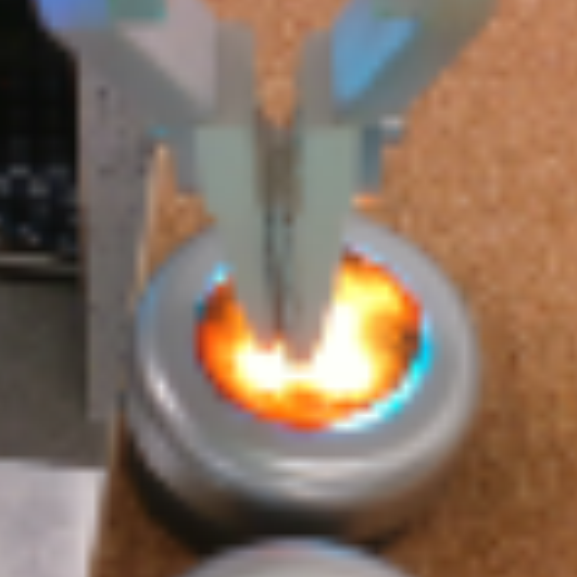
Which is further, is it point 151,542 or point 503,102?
point 503,102

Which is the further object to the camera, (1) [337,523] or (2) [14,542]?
(2) [14,542]

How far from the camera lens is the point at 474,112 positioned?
28.6cm

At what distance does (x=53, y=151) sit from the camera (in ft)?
5.525

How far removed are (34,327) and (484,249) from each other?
4.722ft

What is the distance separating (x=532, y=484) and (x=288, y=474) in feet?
0.228

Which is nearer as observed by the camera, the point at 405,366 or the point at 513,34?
the point at 405,366

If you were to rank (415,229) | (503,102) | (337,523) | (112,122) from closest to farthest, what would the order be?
1. (337,523)
2. (415,229)
3. (503,102)
4. (112,122)

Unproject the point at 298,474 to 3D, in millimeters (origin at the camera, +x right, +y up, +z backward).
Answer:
(2, -32, -174)

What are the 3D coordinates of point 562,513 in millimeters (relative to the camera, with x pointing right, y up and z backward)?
(58, -47, -215)

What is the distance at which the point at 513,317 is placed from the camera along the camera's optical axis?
0.245 m

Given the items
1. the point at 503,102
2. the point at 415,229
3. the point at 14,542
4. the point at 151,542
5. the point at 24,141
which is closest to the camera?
the point at 151,542

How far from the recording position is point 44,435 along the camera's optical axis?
59.73 inches

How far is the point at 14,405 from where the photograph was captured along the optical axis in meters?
1.540

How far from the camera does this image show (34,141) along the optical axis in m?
1.689

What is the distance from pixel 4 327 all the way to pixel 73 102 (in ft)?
1.278

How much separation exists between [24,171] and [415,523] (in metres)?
1.529

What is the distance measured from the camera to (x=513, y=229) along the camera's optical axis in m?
0.262

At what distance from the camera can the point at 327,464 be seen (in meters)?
0.175

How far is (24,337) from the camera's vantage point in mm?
1610

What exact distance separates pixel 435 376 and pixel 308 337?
24 mm

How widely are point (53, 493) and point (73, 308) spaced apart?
41.39 inches

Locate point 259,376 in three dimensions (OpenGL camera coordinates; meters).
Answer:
(-0.005, -0.016, -0.181)
